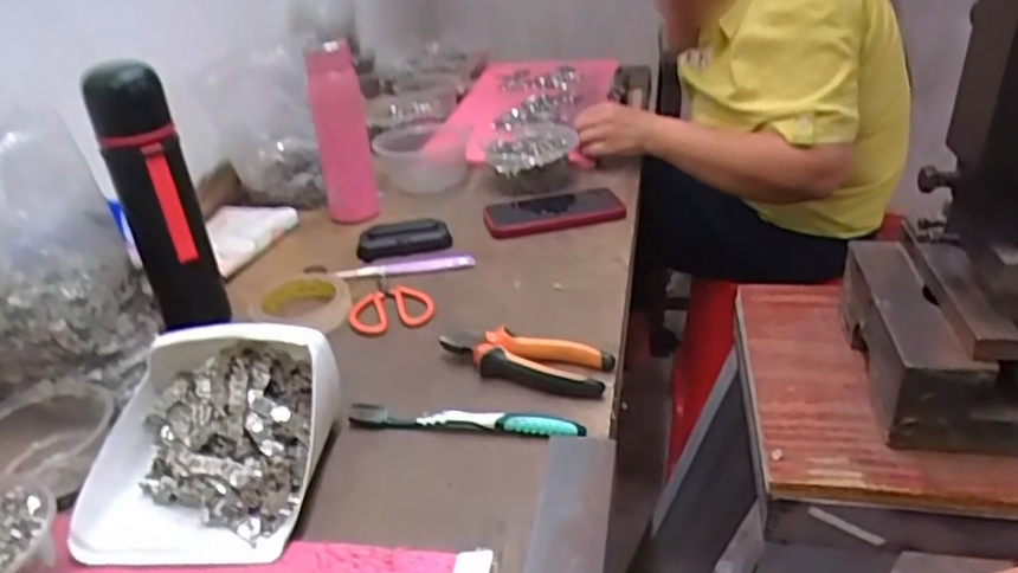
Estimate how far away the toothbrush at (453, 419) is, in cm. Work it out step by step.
Edges: (349, 414), (585, 428)
Real size parallel to the image plane ≈ 18.5 cm
Apparent size = √((585 - 349)² + (428 - 414)²) = 236 px
Focal length ≈ 740 px
Depth = focal length × real size / apparent size = 740 × 18.5 / 236 = 58.0 cm
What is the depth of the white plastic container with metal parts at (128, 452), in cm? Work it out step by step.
Edges: (73, 557), (323, 335)
Real size parallel to the image plane ≈ 24.1 cm
Apparent size = √((323 - 73)² + (557 - 335)²) = 334 px
Depth = focal length × real size / apparent size = 740 × 24.1 / 334 = 53.4 cm
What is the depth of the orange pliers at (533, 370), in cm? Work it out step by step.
Edges: (439, 337), (609, 371)
Real size parallel to the image plane ≈ 15.0 cm
Apparent size = √((609 - 439)² + (371 - 337)²) = 173 px
Depth = focal length × real size / apparent size = 740 × 15.0 / 173 = 64.2 cm
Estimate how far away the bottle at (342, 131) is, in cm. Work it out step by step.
Edges: (325, 42), (356, 223)
Real size parallel to the image plane ≈ 23.4 cm
Apparent size = √((356 - 325)² + (223 - 42)²) = 184 px
Depth = focal length × real size / apparent size = 740 × 23.4 / 184 = 94.1 cm
